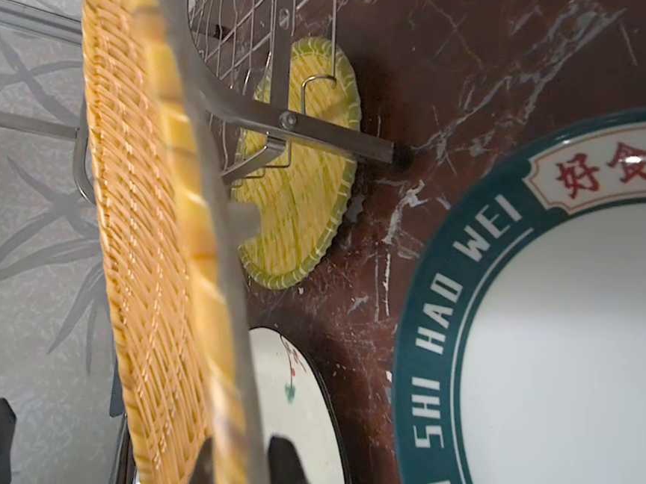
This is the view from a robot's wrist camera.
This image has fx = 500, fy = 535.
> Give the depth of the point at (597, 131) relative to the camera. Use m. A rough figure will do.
0.19 m
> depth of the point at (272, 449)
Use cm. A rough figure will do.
9 cm
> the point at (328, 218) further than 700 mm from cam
No
